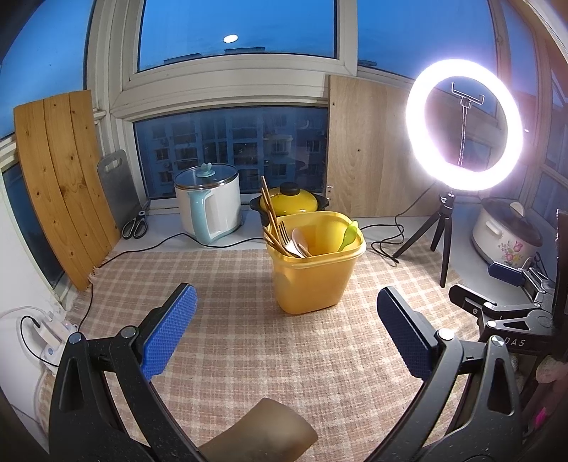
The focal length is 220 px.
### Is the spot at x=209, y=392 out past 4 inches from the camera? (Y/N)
Y.

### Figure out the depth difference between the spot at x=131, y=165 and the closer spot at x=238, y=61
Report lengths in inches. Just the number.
4.9

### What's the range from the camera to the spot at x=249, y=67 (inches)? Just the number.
17.9

